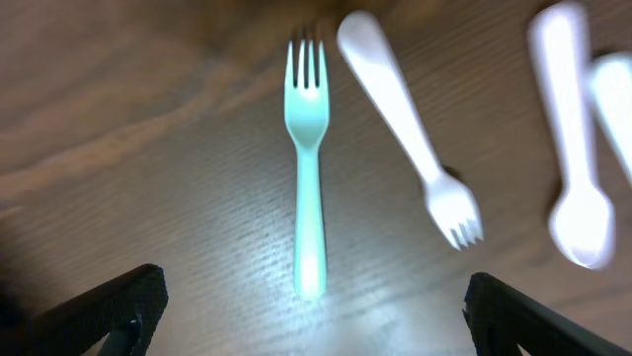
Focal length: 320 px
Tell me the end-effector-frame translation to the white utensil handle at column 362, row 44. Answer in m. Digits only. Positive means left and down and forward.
(-0.027, -0.064, 0.119)
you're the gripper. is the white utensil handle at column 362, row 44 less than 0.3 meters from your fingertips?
yes
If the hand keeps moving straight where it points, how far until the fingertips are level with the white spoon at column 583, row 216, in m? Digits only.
0.106
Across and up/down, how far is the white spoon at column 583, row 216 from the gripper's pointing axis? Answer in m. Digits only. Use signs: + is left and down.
(-0.174, 0.037)
